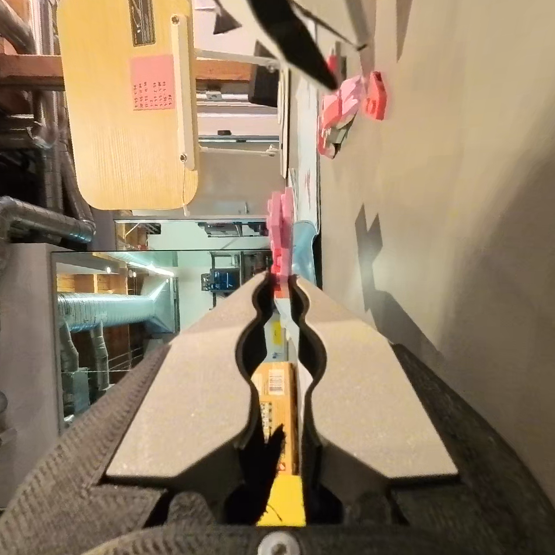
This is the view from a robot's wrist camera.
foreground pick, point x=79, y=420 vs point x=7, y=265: Point x=79, y=420.
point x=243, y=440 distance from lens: 67 millimeters.
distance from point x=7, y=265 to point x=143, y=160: 2888 millimeters.
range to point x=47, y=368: 2819 millimeters.
